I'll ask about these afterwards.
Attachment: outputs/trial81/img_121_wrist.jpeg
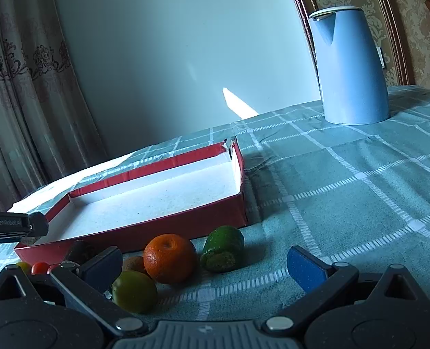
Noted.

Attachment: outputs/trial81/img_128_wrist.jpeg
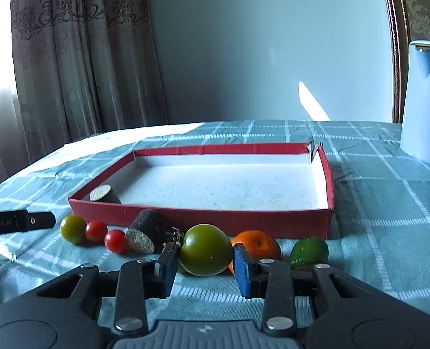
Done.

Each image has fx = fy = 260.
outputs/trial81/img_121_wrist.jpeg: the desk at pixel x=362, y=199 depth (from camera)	22 cm
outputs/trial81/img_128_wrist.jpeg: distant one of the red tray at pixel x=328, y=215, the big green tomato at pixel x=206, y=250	The red tray
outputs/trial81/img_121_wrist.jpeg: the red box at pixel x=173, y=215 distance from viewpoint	23 cm
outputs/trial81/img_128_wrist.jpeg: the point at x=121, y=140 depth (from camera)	67 cm
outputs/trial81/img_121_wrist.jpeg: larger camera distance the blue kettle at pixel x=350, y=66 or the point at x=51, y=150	The point at x=51, y=150
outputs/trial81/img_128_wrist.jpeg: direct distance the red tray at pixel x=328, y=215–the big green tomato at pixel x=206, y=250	14 cm
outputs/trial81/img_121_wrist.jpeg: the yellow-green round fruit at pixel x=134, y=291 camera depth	16 cm
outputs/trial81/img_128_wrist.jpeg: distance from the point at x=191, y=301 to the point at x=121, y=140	58 cm
